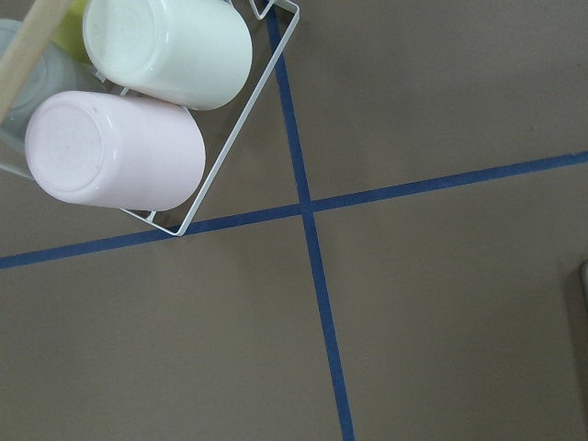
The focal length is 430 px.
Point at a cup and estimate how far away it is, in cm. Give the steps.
Location: (103, 149)
Opposite edges: (109, 206), (120, 96)
Apparent size = sqrt((120 - 109)**2 + (206 - 96)**2) = 111 px
True size ~ 6.1 cm
Depth = focal length * true size / apparent size = 430 * 6.1 / 111 = 23.6 cm
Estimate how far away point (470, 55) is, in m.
0.38
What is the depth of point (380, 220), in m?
0.37
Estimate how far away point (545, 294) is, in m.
0.36
